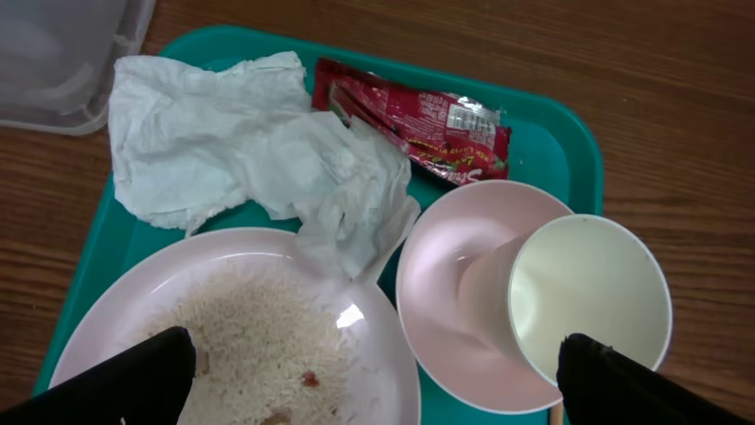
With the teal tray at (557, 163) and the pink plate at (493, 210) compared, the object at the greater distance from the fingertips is the teal tray.
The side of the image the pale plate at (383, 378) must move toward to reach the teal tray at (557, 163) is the right.
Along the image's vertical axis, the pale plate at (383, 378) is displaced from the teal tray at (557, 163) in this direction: down.
